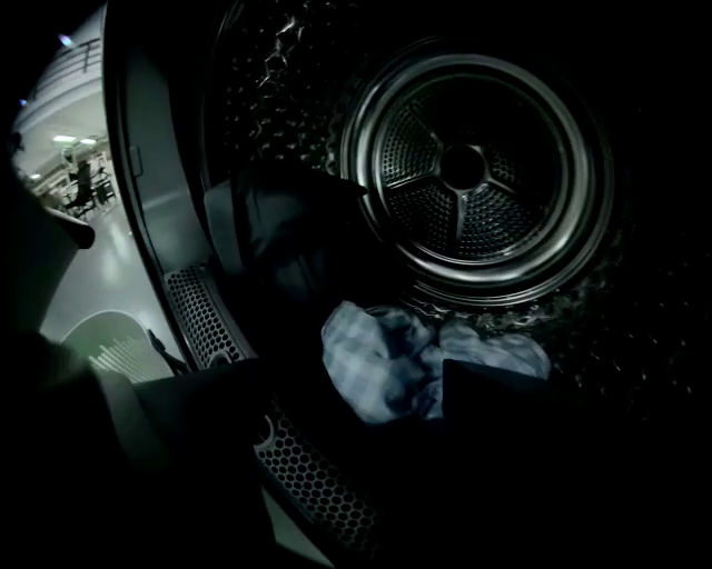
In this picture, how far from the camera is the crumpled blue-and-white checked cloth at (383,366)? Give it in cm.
About 11.8 centimetres
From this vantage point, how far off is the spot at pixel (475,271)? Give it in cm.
About 32.5 centimetres
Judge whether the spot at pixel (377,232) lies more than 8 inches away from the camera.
Yes
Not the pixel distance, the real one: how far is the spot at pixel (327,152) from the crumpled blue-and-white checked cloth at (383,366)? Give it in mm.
About 466 millimetres
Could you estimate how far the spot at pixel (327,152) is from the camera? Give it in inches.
About 14.1 inches
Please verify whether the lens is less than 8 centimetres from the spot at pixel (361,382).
No
